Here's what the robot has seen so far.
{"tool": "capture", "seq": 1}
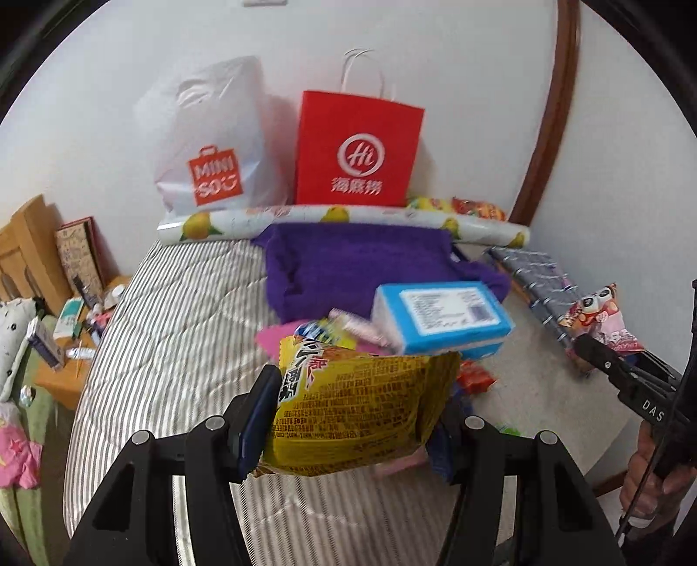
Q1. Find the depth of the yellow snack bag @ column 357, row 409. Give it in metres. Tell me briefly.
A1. Around 0.075 meters.

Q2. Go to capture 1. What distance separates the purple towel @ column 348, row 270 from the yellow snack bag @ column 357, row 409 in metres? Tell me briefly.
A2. ~0.351 meters

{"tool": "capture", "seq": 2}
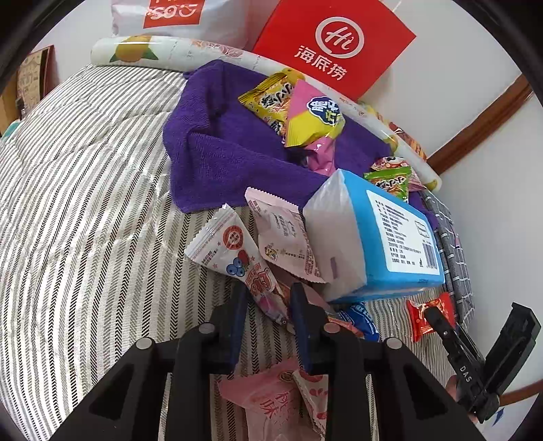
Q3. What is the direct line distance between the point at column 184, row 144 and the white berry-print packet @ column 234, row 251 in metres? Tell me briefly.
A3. approx 0.073 meters

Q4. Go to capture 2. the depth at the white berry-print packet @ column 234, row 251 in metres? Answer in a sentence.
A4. The camera is 0.114 meters from the white berry-print packet @ column 234, row 251.

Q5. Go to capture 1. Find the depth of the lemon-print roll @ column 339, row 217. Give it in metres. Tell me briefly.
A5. Looks like 0.461 meters.

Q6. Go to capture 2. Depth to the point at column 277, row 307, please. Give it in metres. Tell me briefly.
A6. Somewhere near 0.122 meters.

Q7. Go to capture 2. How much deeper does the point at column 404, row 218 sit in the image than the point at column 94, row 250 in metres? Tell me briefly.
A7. Around 0.060 meters deeper.

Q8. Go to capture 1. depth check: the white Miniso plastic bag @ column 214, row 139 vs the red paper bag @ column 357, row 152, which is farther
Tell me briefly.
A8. The red paper bag is deeper.

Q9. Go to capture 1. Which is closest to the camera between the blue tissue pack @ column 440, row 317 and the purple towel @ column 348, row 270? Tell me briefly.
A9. The blue tissue pack is nearer.

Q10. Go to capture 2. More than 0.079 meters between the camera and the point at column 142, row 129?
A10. Yes.

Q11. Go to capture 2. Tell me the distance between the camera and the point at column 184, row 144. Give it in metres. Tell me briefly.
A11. Maybe 0.114 meters.

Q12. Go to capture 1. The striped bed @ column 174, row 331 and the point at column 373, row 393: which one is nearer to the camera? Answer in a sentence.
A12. It looks like the point at column 373, row 393 is nearer.

